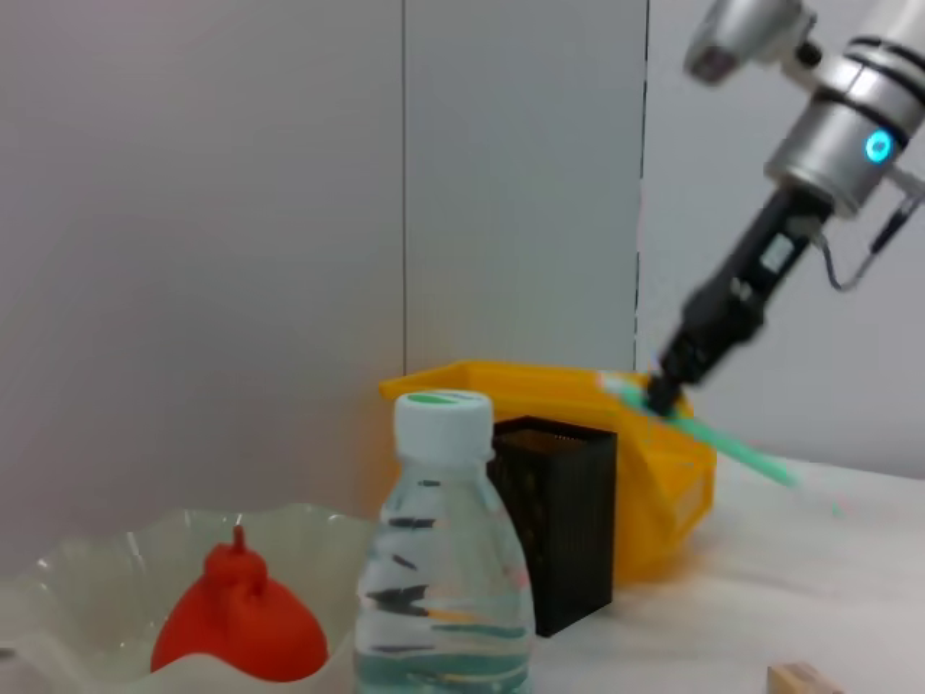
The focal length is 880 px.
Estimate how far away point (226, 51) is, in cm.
54.8
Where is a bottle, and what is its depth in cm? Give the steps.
Pixel: (444, 622)
Edges: (373, 542), (518, 542)
Span in pixels = 518 - 373 = 145 px
Actual span ≈ 4.7 cm
Depth = focal length × actual span / span in pixels = 880 × 4.7 / 145 = 28.5 cm
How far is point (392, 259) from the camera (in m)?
0.68
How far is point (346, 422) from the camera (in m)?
0.66
